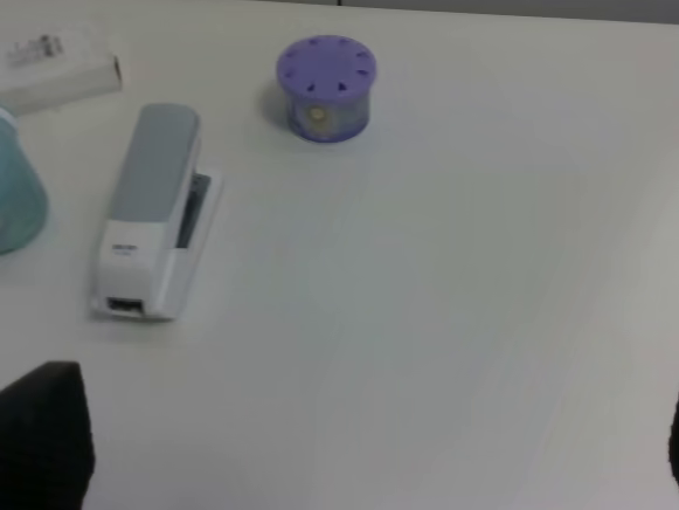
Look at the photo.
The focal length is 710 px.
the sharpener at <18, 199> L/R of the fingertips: Left.
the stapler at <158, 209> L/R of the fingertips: Left.
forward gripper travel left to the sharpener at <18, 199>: 34.1 cm.
